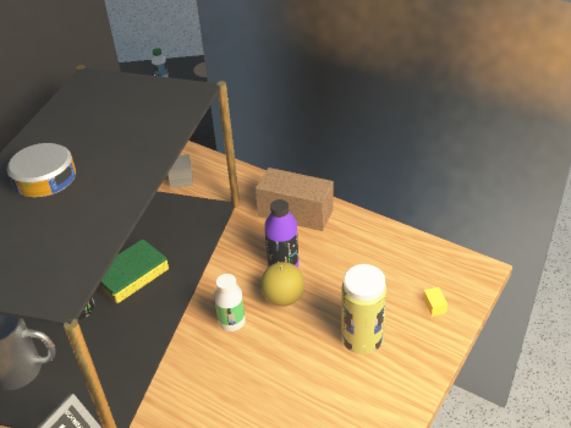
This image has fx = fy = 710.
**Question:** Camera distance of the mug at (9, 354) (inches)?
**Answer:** 41.0 in

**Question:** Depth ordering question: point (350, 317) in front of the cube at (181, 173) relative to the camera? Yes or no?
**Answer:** yes

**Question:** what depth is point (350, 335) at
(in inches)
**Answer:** 42.6 in

